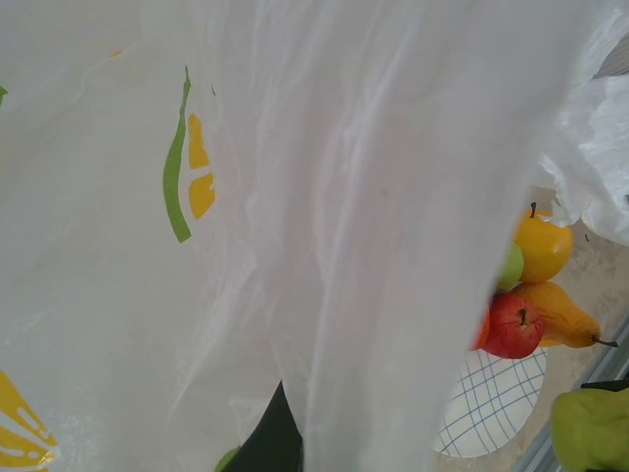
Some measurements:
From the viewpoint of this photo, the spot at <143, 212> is 0.279 metres away.
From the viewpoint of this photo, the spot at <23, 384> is 0.230 metres away.
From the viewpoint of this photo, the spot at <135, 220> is 0.277 metres away.
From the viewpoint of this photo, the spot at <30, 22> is 0.262 metres away.
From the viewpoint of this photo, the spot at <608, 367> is 0.509 metres away.
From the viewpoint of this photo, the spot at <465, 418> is 0.372 metres away.
